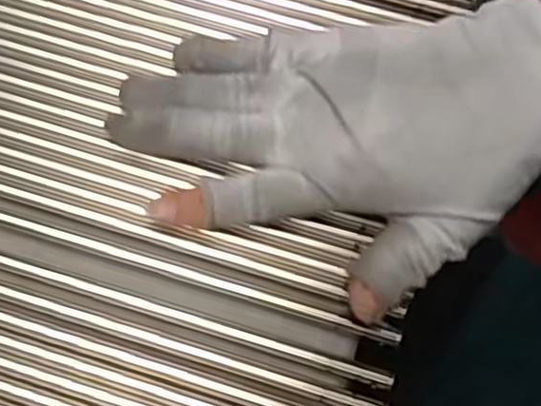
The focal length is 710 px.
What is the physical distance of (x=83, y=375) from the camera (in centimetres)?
26.3

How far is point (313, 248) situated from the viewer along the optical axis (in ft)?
0.96

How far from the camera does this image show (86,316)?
0.27m

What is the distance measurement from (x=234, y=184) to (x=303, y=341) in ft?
0.22

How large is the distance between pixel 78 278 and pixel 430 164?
0.14 m

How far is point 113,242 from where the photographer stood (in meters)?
0.28

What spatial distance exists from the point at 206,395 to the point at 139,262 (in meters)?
0.06

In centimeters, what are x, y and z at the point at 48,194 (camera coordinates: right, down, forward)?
(-9.2, -0.4, 28.8)

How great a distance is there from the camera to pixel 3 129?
0.967 ft

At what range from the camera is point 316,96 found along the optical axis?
286 mm

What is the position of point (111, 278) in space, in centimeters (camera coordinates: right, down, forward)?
(-6.4, 3.0, 28.0)

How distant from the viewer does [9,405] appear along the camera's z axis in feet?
0.84

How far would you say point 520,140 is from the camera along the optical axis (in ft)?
0.89

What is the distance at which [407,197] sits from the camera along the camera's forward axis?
0.902ft

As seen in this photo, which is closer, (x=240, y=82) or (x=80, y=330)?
(x=80, y=330)

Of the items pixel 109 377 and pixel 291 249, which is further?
pixel 291 249

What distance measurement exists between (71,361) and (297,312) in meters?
0.09

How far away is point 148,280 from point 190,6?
12.6cm

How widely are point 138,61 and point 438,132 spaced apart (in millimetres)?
130

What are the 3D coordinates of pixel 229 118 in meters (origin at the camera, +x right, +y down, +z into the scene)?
(-0.017, -0.033, 0.290)

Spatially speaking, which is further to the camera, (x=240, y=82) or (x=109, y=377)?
(x=240, y=82)
